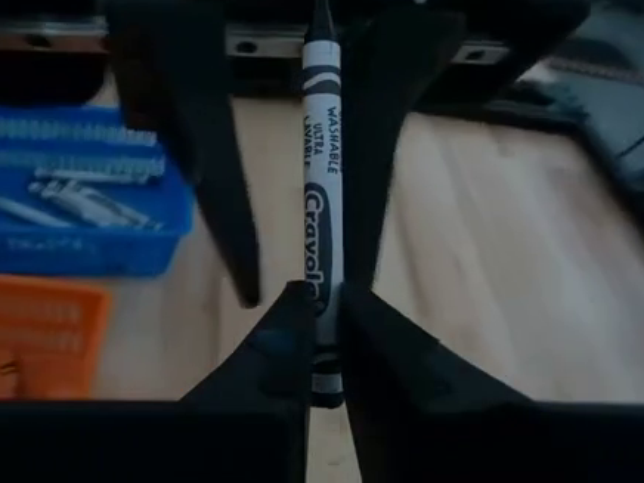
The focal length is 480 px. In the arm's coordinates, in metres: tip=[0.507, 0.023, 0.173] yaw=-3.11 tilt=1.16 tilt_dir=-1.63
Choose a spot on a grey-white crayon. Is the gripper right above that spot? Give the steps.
Grey-white crayon: at (316, 173)
Spot straight below the gripper: (321, 300)
Offset right in the picture: about -0.007 m
Offset up in the picture: about 0.015 m
Picture right, in the arm's axes = (cos(yaw), sin(yaw)) = (cos(-3.11), sin(-3.11)) = (-1.000, -0.032)
Picture up, in the arm's axes = (-sin(yaw), cos(yaw)) = (0.032, -1.000)
Move = offset right * picture right + offset up * picture up = -0.007 * (-1.000, -0.032) + 0.015 * (0.032, -1.000) = (0.007, -0.015) m
New position = tip + move = (0.507, 0.023) + (0.007, -0.015) = (0.514, 0.008) m
Length of the move = sqrt(0.007^2 + (-0.015)^2) = 0.017 m
Lined up (within 0.02 m)? 0.017 < 0.02, so yes
